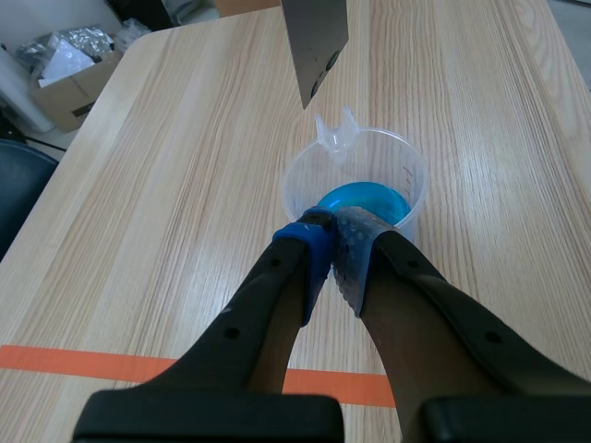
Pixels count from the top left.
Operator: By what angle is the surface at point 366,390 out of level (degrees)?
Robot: 1
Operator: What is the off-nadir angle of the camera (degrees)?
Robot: 37
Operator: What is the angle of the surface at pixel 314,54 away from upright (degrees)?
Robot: 3
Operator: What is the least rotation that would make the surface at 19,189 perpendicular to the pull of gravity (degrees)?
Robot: 59
